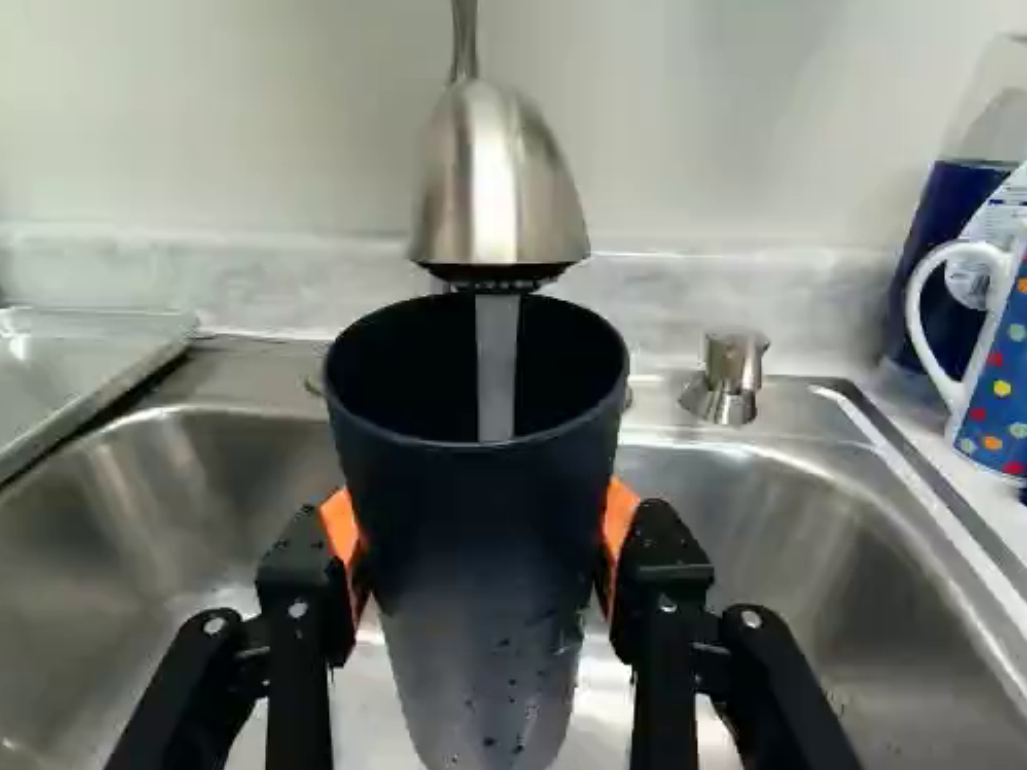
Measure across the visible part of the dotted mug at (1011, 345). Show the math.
True size ≈ 13.9 cm
Edges: (1011, 250), (1011, 478)
Apparent size = 478 - 250 = 228 px
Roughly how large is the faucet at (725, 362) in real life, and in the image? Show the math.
True size ≈ 6.9 cm
Edges: (714, 423), (732, 328)
Apparent size = sqrt((732 - 714)^2 + (423 - 328)^2) = 97 px
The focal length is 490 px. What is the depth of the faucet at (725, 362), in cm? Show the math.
Depth = focal length * true size / apparent size = 490 * 6.9 / 97 = 34.9 cm
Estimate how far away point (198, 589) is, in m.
0.427
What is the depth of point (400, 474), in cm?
10.0
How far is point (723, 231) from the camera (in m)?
0.409
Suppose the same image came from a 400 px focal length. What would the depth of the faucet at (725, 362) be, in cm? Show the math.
Depth = focal length * true size / apparent size = 400 * 6.9 / 97 = 28.5 cm
